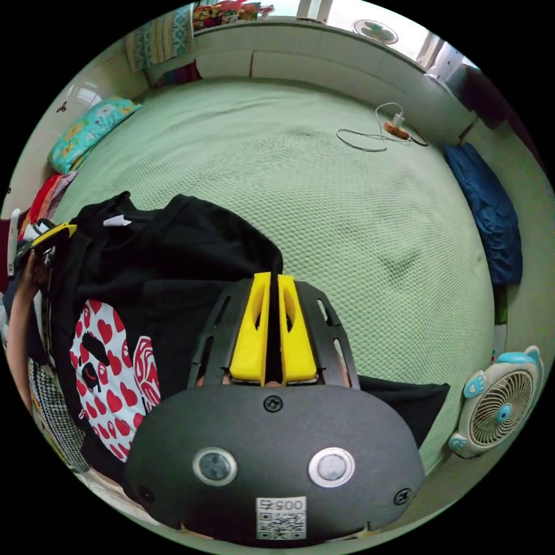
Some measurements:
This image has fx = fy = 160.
**depth from camera for the spot at pixel (x=204, y=185)**
around 19.4 cm

**Find the depth of the spot at pixel (x=395, y=226).**
around 21.0 cm

**Which is closer: the spot at pixel (x=180, y=315), the spot at pixel (x=365, y=218)?**
the spot at pixel (x=180, y=315)

**Does the spot at pixel (x=393, y=195) appear closer to the camera than the spot at pixel (x=152, y=266) in this picture? Reply YES or NO.**
NO

**Estimate depth: the spot at pixel (x=274, y=212).**
around 19.1 cm

**How far apart, point to point, are the spot at pixel (x=393, y=195) and the spot at pixel (x=395, y=226)?**
around 8.0 cm

